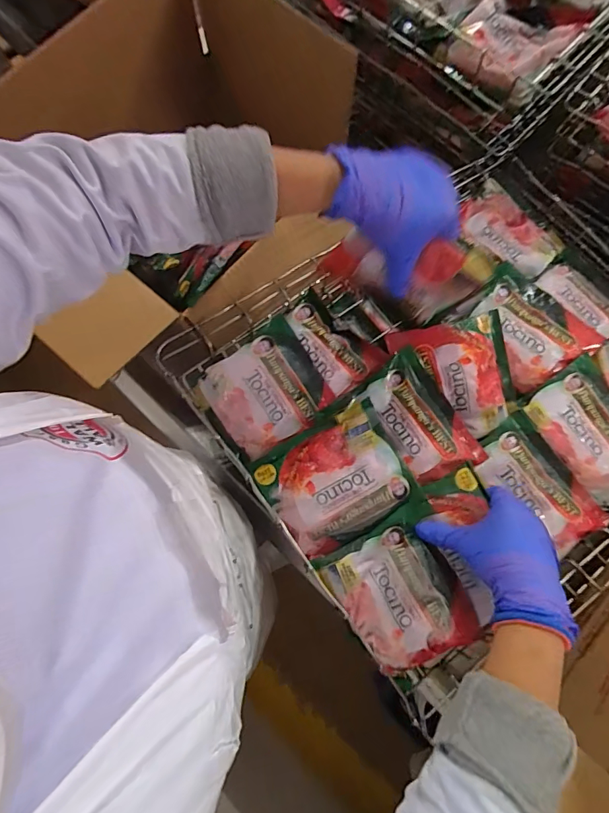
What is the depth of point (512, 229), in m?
0.545
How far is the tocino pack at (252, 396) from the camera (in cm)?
47.2
